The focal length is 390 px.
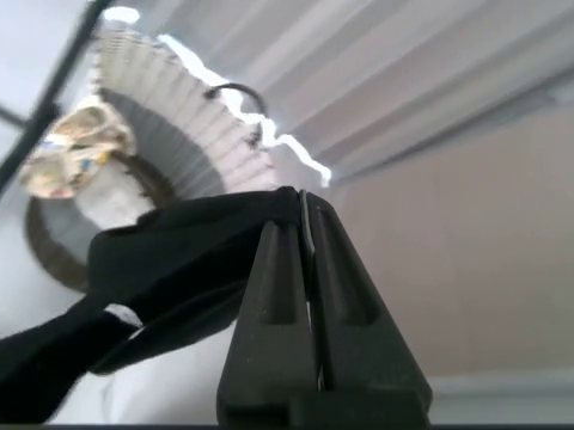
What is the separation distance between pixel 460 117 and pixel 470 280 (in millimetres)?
673

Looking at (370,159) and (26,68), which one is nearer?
(26,68)

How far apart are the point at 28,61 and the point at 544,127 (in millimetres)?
1494

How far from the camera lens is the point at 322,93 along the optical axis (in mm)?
1516

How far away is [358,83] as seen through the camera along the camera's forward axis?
4.803 feet

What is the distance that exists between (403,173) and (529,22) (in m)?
0.610

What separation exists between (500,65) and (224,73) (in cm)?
99.4

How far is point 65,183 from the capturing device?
0.534 metres

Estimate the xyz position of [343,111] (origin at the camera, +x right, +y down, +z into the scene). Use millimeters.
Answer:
(229, -422, 1590)

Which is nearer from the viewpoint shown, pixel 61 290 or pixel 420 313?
pixel 61 290

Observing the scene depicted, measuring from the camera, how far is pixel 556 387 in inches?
34.97

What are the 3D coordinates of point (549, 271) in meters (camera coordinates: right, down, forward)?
(0.665, 0.145, 1.008)

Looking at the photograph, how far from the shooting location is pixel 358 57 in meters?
1.382

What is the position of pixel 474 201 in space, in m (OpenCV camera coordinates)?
(0.577, -0.042, 1.222)

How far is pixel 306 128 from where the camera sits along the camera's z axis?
1.681m

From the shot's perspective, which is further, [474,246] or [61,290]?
[474,246]

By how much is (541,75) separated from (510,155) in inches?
12.71

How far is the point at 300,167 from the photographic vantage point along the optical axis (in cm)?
180.2

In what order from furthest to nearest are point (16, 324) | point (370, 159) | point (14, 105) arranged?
point (370, 159)
point (14, 105)
point (16, 324)

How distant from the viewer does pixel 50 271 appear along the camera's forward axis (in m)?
0.815

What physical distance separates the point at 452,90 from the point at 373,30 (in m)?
0.404

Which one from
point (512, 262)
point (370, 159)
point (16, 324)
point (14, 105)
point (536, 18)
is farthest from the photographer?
point (370, 159)

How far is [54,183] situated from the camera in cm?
54.8
